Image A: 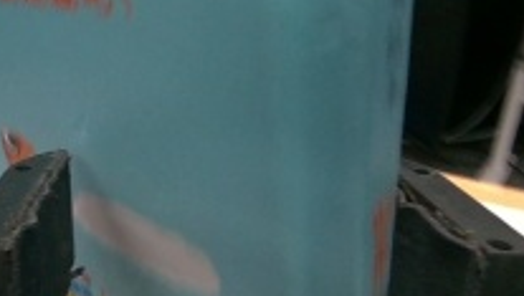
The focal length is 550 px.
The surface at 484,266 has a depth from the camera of 8cm.
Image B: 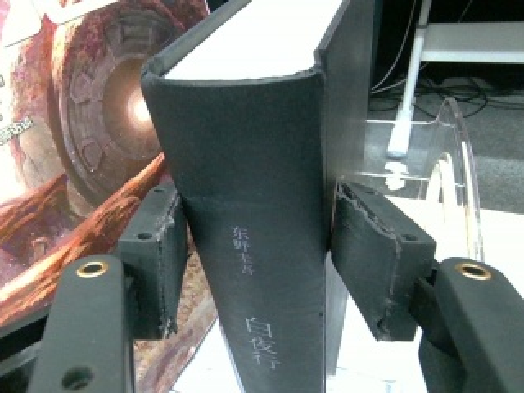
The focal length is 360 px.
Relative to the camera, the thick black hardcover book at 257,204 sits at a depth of 8cm.
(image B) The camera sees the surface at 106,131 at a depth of 16cm.
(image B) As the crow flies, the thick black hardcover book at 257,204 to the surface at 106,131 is 11cm.
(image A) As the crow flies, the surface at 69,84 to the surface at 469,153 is 206cm.
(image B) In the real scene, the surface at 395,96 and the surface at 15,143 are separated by 187cm, point to point.
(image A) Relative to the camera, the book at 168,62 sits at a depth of 7cm.
